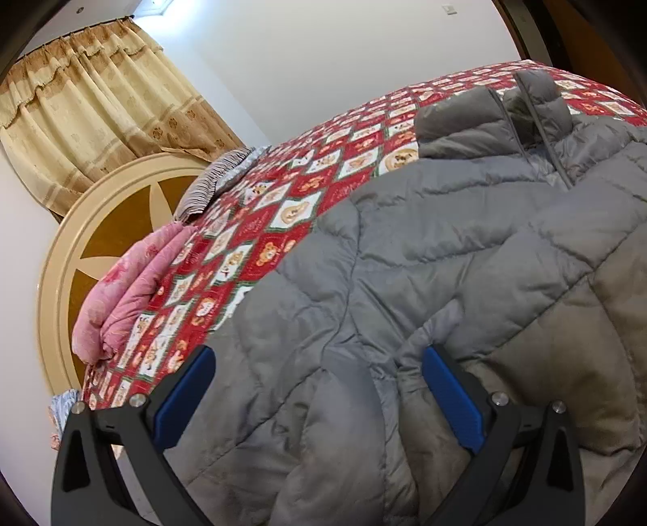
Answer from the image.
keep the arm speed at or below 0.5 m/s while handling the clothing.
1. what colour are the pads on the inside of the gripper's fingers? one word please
blue
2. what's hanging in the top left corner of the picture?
a curtain
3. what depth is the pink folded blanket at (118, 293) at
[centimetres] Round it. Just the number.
52
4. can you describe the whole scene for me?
a grey puffer jacket is spread out on a bed with a red patterned cover, right in front of a black gripper. further back there's a folded pink blanket and a striped pillow near a rounded headboard. a yellowish curtain hangs by the plain pale walls.
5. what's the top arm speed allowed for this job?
0.5 m/s
